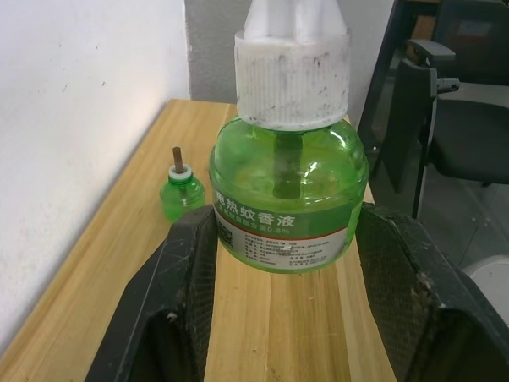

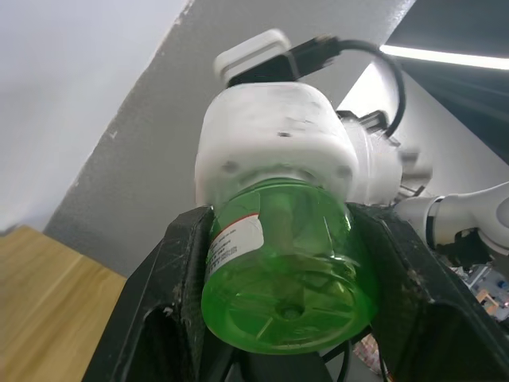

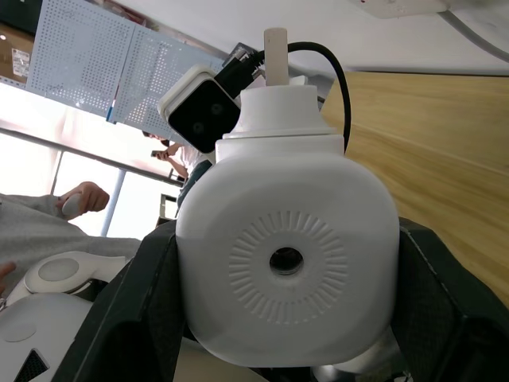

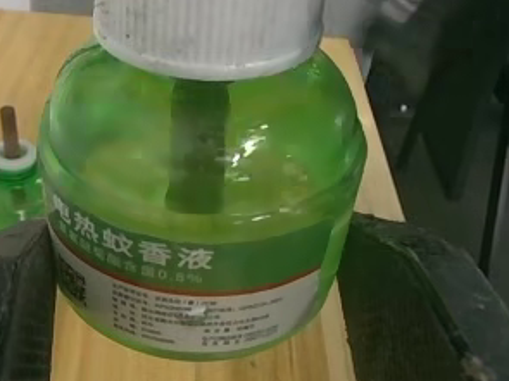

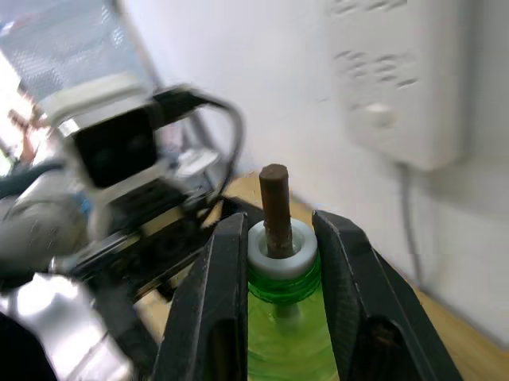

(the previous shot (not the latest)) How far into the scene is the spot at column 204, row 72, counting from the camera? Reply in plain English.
Looks like 7 cm.

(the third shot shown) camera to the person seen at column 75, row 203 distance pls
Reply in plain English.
The depth is 84 cm.

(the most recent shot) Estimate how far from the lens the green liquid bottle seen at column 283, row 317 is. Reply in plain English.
I'd say 9 cm.

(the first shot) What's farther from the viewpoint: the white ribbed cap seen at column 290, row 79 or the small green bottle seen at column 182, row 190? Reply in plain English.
The small green bottle is more distant.

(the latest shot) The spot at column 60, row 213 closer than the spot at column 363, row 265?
nope

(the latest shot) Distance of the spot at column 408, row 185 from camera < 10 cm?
nope

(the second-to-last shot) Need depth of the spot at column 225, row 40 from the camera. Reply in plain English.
I'd estimate 7 cm.

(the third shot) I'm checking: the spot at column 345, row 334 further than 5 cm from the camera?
yep

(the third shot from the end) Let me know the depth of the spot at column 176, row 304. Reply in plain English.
Approximately 8 cm.

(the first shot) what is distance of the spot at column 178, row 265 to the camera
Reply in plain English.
Approximately 7 cm.

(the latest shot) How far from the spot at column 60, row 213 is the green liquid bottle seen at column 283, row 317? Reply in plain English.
~20 cm

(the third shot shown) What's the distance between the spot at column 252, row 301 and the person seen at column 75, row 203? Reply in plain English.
I get 91 cm.

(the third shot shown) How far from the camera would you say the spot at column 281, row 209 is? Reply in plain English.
It's roughly 8 cm from the lens.

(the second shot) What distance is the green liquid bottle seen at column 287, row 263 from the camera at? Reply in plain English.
Depth: 7 cm.

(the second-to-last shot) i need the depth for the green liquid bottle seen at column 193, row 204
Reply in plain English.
7 cm, roughly.

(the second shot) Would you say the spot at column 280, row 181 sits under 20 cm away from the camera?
yep

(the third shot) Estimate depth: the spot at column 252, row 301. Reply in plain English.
About 8 cm from the camera.

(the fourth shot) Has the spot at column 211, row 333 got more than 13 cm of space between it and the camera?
nope

